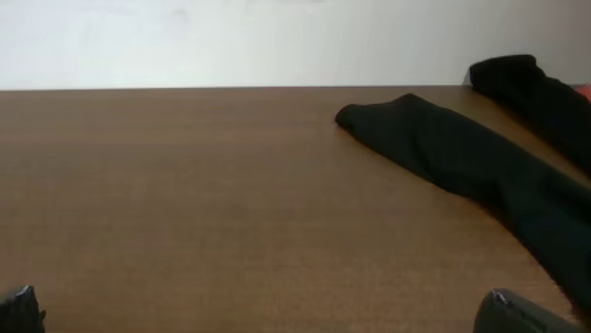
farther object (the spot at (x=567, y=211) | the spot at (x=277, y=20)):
spot at (x=277, y=20)
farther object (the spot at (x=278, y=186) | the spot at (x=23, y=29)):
spot at (x=23, y=29)
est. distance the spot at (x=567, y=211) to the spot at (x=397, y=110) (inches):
7.8
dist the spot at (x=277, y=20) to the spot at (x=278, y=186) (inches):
9.9
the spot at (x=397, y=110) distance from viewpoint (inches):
20.9
